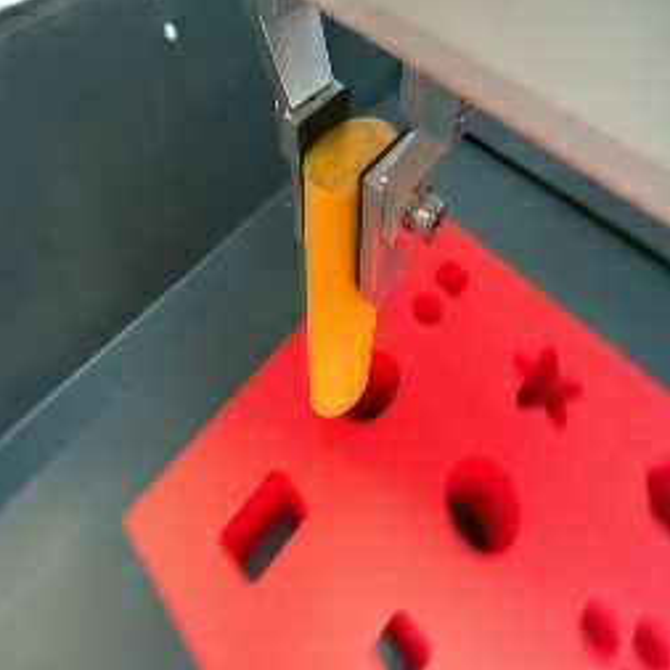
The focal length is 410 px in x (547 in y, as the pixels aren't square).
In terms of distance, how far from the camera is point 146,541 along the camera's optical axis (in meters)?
0.181

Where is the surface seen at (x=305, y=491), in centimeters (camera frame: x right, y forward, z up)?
(-1.4, 19.3, -5.5)

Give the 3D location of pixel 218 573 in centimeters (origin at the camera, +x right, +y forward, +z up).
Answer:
(-5.0, 17.6, -7.7)

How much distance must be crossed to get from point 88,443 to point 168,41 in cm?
19.5

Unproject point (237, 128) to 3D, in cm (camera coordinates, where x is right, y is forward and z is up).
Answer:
(-7.3, 30.6, 11.6)

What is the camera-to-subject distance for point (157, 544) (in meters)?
0.181

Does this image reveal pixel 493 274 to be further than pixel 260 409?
Yes

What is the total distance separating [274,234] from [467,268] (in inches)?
6.12

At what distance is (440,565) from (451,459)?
3.8cm

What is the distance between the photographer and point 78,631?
208 millimetres

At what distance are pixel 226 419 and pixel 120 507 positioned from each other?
0.086m

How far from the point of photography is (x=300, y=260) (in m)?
0.322

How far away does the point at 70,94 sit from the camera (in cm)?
22.5

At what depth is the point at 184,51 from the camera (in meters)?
0.261

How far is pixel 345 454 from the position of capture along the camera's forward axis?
0.662 ft

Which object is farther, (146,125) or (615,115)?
(146,125)

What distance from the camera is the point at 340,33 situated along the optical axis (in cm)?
34.9

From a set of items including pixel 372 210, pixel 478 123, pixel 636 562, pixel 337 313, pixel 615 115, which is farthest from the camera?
pixel 478 123

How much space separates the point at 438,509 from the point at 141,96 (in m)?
0.247

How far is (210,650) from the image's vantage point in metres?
0.164

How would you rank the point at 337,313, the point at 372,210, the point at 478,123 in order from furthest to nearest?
the point at 478,123 > the point at 337,313 > the point at 372,210

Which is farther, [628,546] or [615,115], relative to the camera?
[628,546]

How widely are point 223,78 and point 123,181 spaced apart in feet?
0.290
